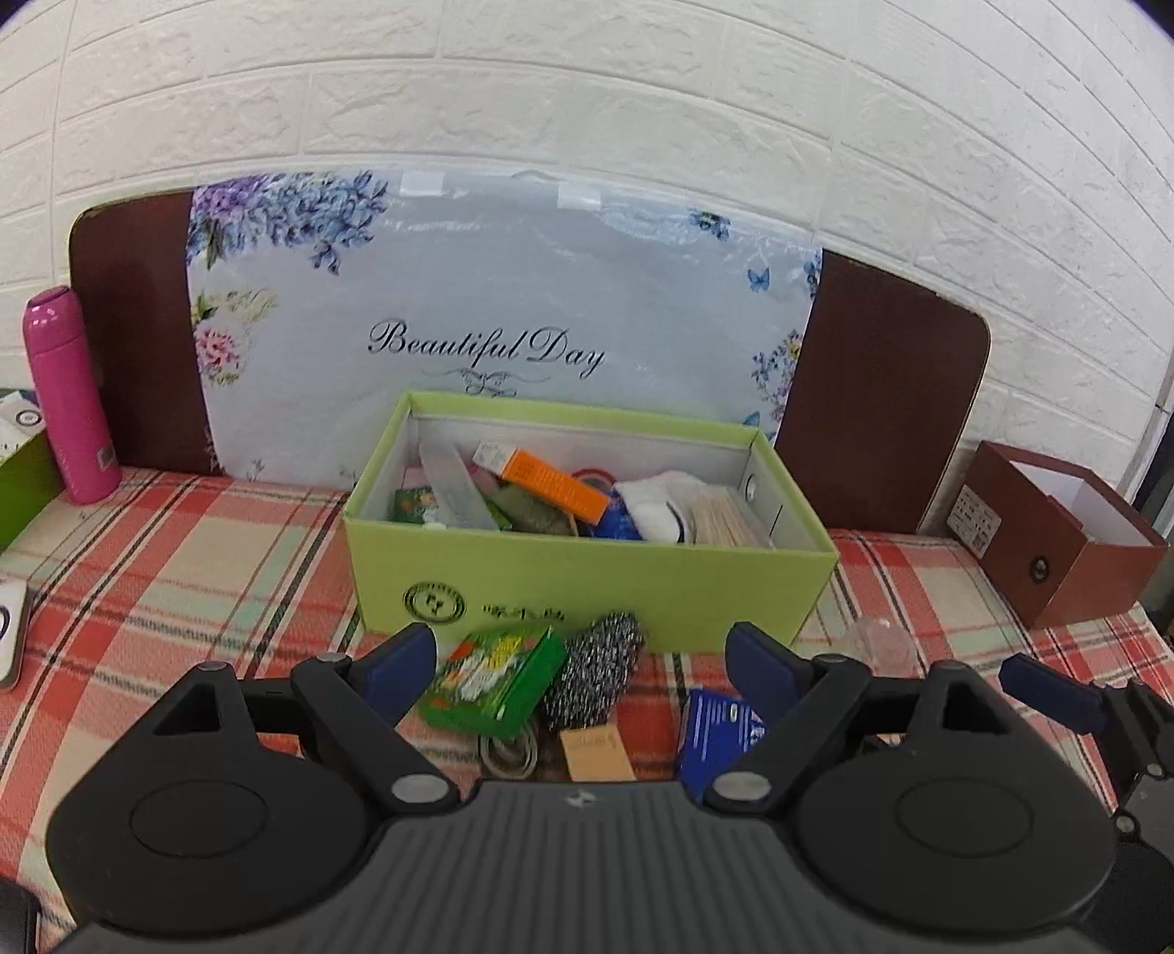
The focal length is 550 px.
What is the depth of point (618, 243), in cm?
34.1
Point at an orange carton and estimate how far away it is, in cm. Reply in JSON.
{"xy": [555, 481], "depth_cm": 31.2}
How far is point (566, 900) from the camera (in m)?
0.043
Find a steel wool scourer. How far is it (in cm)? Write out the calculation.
Position in the image: (599, 668)
Edge pixels: (564, 661), (626, 688)
Span in pixels = sqrt((626 - 564)^2 + (688 - 661)^2) = 68 px
Actual span: about 3.6 cm
Distance = focal length * actual span / span in pixels = 550 * 3.6 / 68 = 29.1 cm
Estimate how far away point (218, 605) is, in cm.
29.5
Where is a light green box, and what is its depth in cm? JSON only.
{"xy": [588, 588], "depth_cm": 28.7}
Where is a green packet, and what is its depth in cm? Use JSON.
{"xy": [496, 683], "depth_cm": 24.5}
